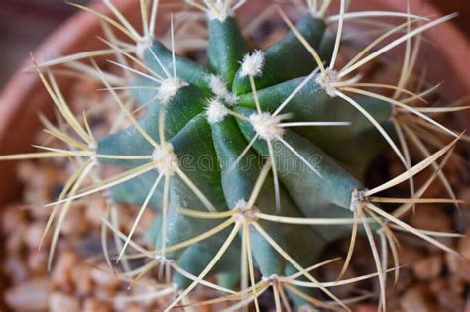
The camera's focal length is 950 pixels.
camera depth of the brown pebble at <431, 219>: 262 mm
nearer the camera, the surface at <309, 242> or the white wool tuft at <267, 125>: the white wool tuft at <267, 125>
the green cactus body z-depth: 212 mm
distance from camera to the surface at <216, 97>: 216 mm
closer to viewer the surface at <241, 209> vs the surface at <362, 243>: the surface at <241, 209>
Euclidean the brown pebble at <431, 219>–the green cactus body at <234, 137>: 77 mm
